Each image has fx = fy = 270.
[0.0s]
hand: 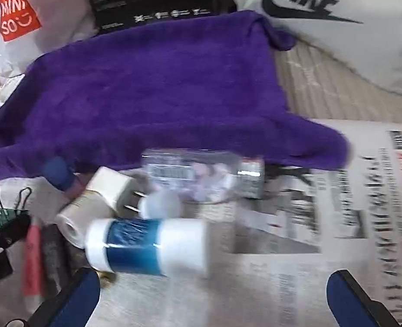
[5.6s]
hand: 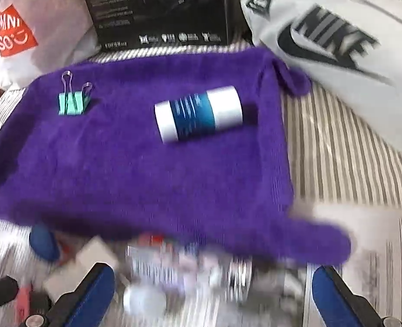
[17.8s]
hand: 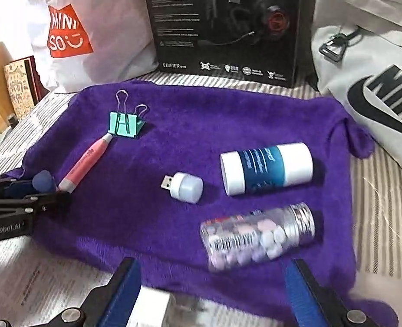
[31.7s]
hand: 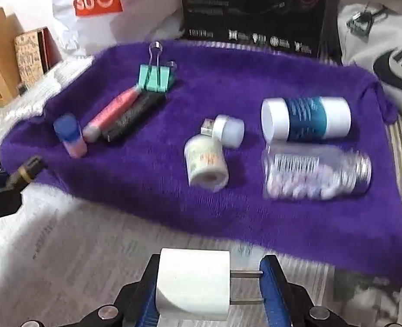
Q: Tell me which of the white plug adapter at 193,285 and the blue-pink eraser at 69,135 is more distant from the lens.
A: the blue-pink eraser
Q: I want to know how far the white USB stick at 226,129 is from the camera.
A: approx. 21.4 cm
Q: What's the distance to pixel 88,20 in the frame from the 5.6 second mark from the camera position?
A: approx. 36.2 cm
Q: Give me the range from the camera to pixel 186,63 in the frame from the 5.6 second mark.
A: approx. 29.6 cm
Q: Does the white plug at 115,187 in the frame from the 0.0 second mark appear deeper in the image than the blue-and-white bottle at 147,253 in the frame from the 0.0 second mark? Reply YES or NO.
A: YES
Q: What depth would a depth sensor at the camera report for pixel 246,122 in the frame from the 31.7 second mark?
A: approx. 24.8 cm
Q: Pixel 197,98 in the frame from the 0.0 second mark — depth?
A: approx. 25.5 cm
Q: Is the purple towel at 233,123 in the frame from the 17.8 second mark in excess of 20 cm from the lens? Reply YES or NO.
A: YES
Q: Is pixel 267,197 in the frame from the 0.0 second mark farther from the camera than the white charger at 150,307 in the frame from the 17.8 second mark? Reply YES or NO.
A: YES
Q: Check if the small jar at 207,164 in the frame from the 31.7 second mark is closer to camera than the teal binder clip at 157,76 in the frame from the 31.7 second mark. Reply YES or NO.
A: YES
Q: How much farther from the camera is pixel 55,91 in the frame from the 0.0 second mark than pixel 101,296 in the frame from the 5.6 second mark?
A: 23.1 cm
